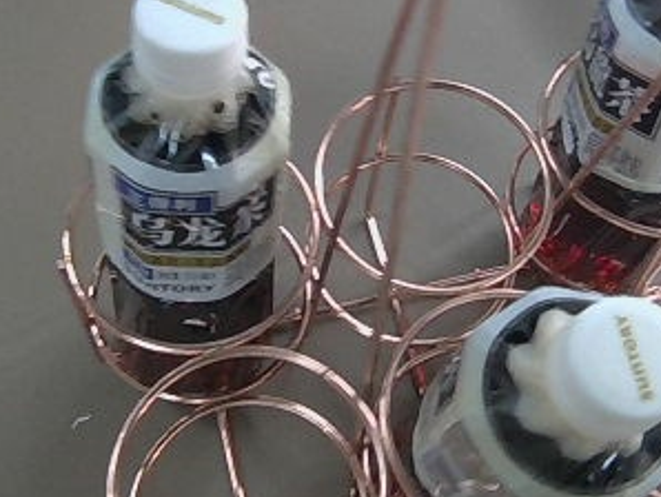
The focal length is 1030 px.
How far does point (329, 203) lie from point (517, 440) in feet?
0.795

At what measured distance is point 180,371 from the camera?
0.331 metres

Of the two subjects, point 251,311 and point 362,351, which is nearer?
point 251,311

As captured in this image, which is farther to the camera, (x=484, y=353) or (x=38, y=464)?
(x=38, y=464)

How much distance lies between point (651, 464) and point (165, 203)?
5.80 inches

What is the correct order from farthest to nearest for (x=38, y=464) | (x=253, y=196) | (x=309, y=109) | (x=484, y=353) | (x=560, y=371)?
(x=309, y=109) > (x=38, y=464) > (x=253, y=196) > (x=484, y=353) > (x=560, y=371)

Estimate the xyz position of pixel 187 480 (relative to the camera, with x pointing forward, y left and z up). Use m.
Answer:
(0.429, 0.059, -0.096)

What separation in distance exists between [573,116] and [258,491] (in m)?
0.198

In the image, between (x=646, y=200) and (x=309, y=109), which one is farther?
(x=309, y=109)

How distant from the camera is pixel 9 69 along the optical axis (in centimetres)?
50.4

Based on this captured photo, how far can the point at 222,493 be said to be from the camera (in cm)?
42.8

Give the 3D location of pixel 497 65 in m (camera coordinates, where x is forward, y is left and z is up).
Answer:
(0.526, -0.085, 0.093)

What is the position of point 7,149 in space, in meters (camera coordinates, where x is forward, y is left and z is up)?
(0.486, 0.153, 0.047)

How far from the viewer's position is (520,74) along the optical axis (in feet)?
1.721

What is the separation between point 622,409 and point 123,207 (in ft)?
0.501

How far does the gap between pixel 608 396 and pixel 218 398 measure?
193 mm

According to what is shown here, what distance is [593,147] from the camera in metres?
0.367

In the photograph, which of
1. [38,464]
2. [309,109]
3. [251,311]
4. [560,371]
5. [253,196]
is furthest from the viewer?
[309,109]

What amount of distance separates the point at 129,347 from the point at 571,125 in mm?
184

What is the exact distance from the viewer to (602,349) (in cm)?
23.3

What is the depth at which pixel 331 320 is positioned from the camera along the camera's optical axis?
46.2 centimetres

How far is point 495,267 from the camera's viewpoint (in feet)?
1.570

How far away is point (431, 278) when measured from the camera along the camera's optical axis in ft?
1.551
